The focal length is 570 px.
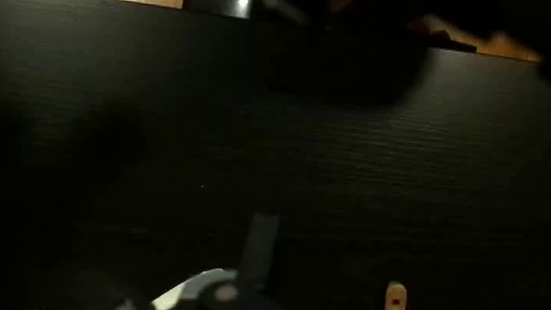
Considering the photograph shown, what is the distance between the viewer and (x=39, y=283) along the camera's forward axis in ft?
1.916

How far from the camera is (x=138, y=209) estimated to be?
58.5 cm

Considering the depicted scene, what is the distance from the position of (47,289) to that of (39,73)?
213 millimetres

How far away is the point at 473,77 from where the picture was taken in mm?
598

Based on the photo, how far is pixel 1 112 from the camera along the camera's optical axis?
1.876 ft

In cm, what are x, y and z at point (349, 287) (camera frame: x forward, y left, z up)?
(60.3, -8.0, -14.4)

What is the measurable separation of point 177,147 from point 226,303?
48.2 centimetres

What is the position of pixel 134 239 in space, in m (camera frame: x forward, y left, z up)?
(0.587, 0.142, -0.086)

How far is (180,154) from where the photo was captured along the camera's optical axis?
1.917ft

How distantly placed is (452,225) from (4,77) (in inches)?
18.77

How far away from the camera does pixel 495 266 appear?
0.612 m

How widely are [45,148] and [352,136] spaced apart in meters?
0.305

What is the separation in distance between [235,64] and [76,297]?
284 mm

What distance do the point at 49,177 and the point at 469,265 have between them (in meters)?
0.448

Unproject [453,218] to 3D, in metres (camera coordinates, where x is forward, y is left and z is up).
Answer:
(0.606, -0.195, -0.070)

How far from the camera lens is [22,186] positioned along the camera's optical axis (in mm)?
578

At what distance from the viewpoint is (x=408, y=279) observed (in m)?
0.607

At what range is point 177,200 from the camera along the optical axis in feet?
1.927
